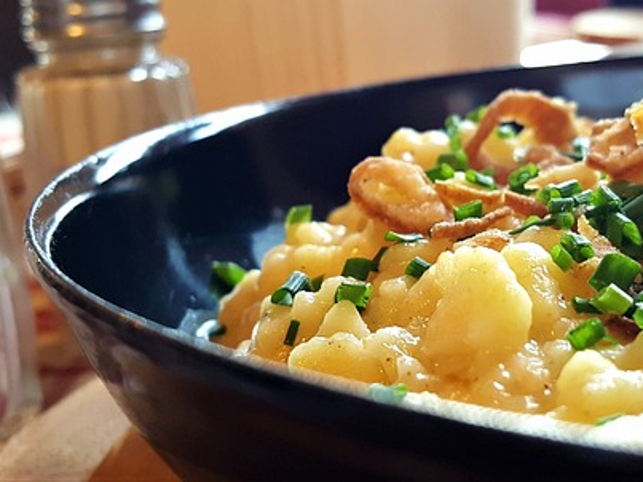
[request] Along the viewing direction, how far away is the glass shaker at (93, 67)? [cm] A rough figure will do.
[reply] about 37cm
